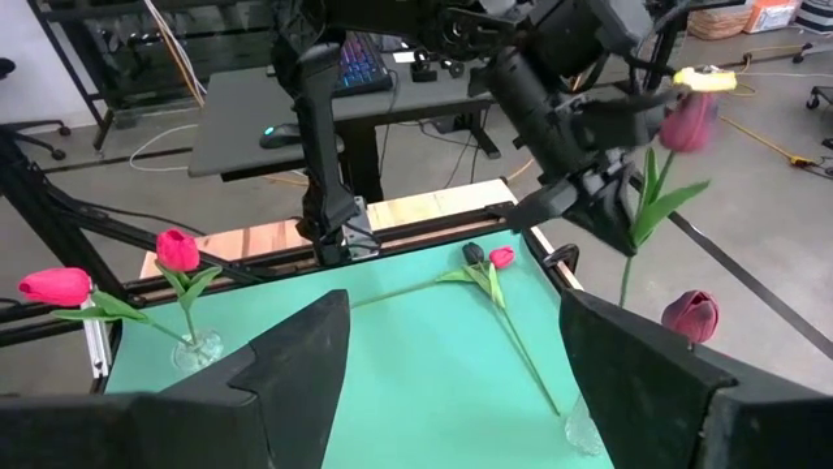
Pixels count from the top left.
If someone wants the gripper to touch the leaf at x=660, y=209, which way, right or left, should they move it in the camera's view? Format: JSON

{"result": "right"}

Would moving the red flower at x=59, y=285 a bit to the left, as the camera sees it, bring it sideways closer to the leaf? Format: JSON

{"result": "no"}

If the photo were rotated 90 degrees clockwise, which would be further right: the leaf or the red flower at x=59, y=285? Format: JSON

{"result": "the leaf"}

